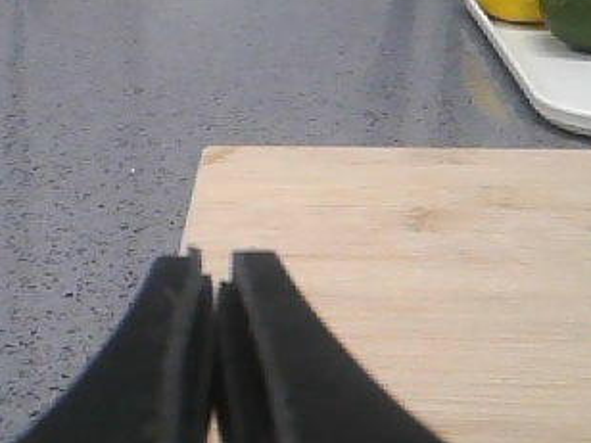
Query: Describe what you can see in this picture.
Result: A pale wooden board lies on a dark speckled surface, with dark gripper fingers in the foreground and part of a white tray holding yellow and green items at the top right.
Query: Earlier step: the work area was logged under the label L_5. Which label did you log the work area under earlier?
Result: The work area was logged under the label L_5.
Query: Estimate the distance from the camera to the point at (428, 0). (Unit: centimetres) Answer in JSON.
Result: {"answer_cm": 67.3}
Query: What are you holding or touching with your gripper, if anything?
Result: Nothing, as far as can be seen
